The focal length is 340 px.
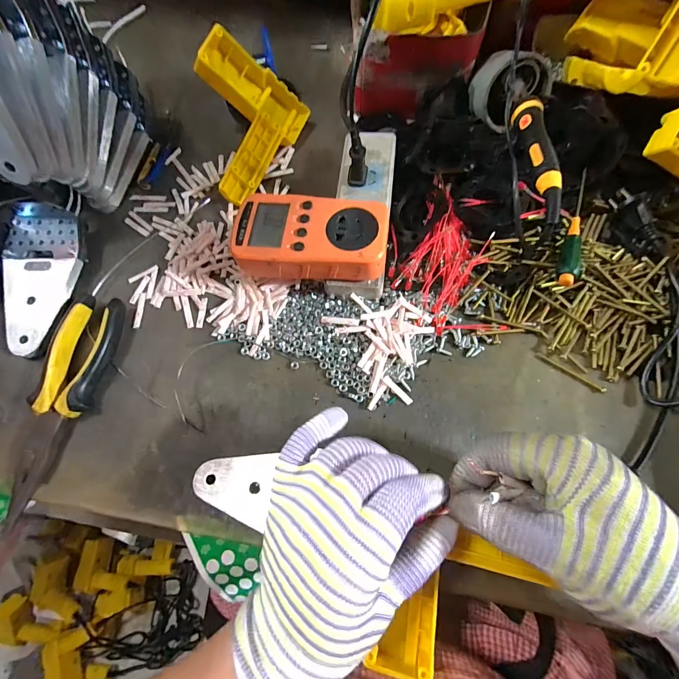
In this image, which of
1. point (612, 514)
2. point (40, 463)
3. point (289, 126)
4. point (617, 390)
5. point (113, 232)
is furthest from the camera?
point (289, 126)

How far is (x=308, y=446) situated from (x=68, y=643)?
1041mm

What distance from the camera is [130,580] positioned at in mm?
821

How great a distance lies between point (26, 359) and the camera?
0.310 m

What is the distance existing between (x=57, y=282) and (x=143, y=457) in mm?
187

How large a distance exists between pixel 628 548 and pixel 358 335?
0.214 metres

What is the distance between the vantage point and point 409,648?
8.78 inches

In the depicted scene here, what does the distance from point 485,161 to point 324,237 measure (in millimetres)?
194

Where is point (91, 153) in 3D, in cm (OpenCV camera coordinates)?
(-23.1, -17.3, 31.8)

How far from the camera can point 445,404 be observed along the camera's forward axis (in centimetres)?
29.3

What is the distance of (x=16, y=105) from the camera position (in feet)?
0.832

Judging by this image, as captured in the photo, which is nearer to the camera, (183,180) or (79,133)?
(79,133)

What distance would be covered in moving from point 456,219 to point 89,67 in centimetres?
35.3

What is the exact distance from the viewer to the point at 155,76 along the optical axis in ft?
1.399

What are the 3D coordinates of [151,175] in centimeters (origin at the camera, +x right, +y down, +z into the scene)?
(-20.7, -18.0, 37.6)

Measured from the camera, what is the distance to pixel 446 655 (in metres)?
0.238

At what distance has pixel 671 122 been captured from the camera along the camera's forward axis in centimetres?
31.6

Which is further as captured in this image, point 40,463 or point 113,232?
point 113,232

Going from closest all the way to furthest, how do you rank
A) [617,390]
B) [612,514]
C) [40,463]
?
[612,514]
[40,463]
[617,390]

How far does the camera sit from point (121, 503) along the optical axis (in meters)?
0.265

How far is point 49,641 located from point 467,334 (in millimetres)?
1173

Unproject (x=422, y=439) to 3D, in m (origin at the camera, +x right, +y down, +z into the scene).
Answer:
(0.069, 0.083, 0.283)
